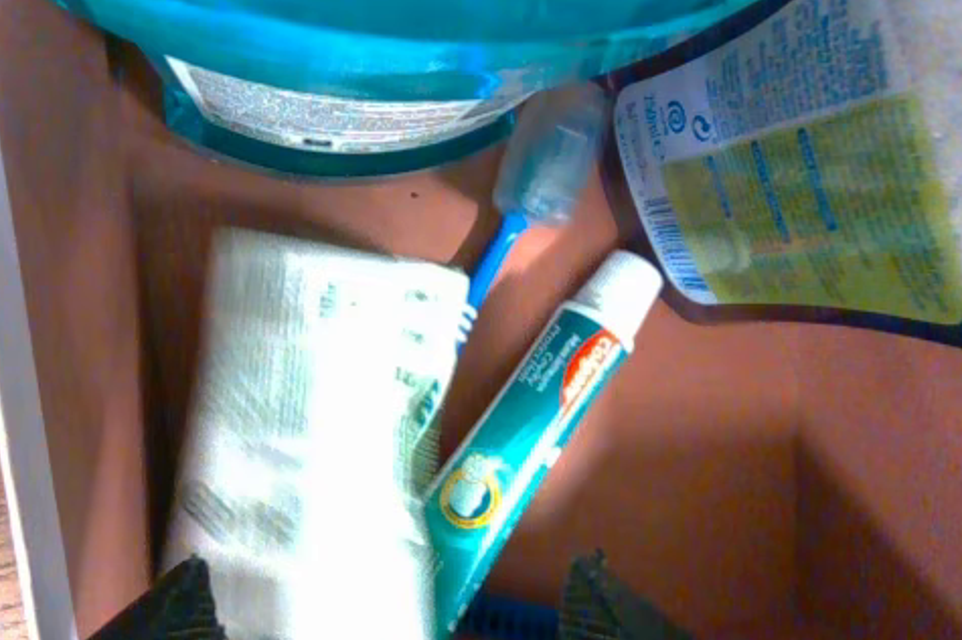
| gripper lateral delta to the toothpaste tube near 485,487 (inches; count right as positive) | 0.9 |
| gripper lateral delta to the white cap (inches; count right as positive) | 2.3 |
| TCP advance needed to reach the toothpaste tube near 485,487 (inches) | 2.5 |
| gripper advance to level with the white cap (inches) | 3.5 |
